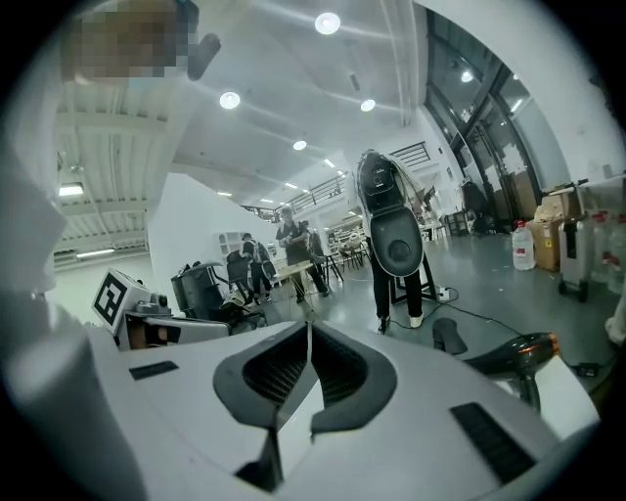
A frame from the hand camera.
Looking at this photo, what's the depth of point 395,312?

Depth: 1.32 meters.

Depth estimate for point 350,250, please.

I'd say 4.34 meters.

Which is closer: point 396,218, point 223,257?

Point 396,218, I think.

